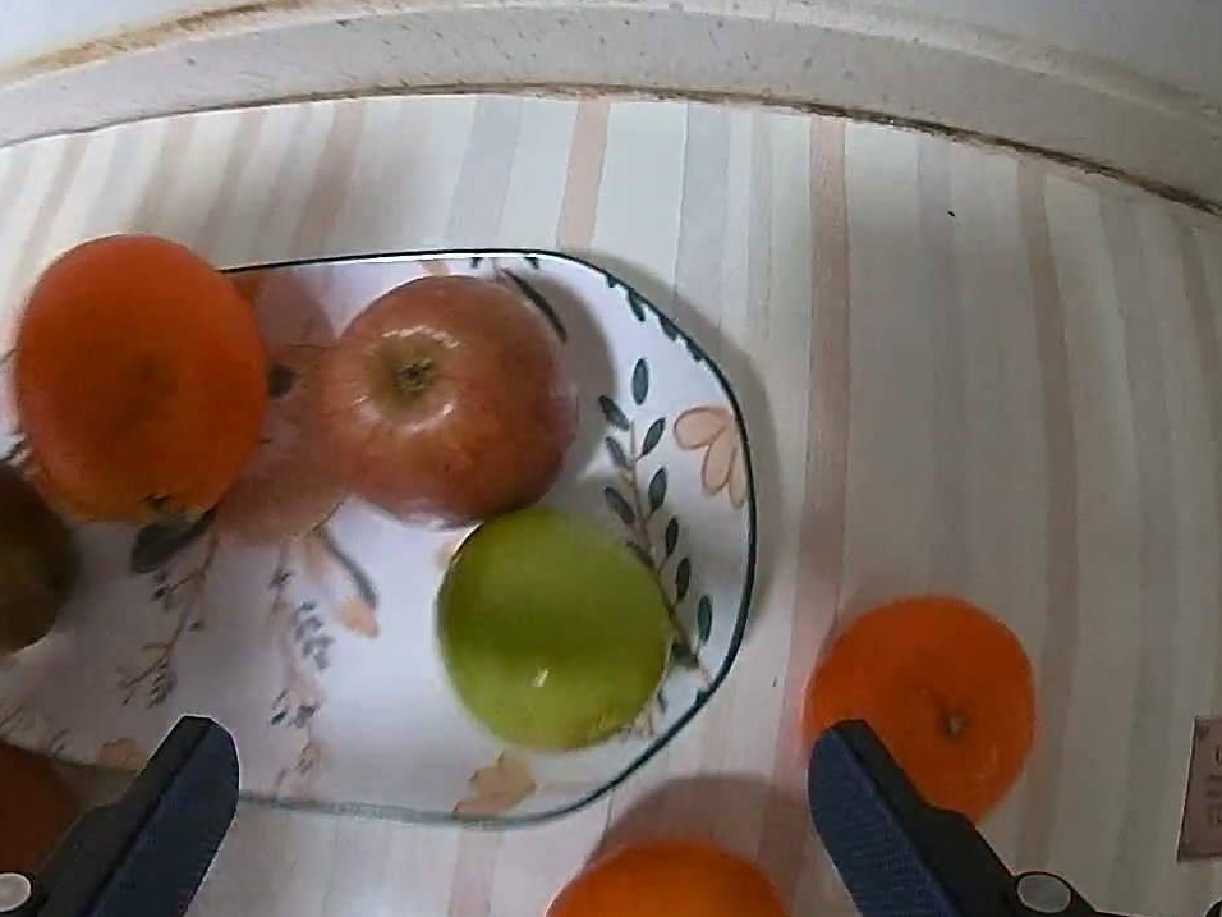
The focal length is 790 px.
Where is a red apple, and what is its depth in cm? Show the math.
Pixel: (446, 399)
Edge pixels: (323, 444), (560, 361)
Apparent size = sqrt((560 - 323)^2 + (444 - 361)^2) = 251 px
True size: about 5.9 cm
Distance = focal length * true size / apparent size = 790 * 5.9 / 251 = 18.6 cm
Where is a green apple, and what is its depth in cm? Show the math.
Pixel: (552, 629)
Edge pixels: (460, 545), (639, 717)
Apparent size = sqrt((639 - 460)^2 + (717 - 545)^2) = 248 px
True size: about 5.6 cm
Distance = focal length * true size / apparent size = 790 * 5.6 / 248 = 17.8 cm
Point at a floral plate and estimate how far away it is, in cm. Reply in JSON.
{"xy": [687, 412], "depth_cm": 21.0}
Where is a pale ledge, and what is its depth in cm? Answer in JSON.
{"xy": [655, 41], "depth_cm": 23.8}
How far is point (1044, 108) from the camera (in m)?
0.215
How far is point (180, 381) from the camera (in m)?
0.185
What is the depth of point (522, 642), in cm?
16.6
